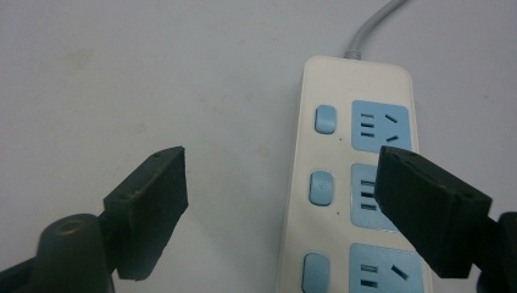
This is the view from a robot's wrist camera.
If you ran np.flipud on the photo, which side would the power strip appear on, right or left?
right
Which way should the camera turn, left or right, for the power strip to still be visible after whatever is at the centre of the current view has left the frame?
right
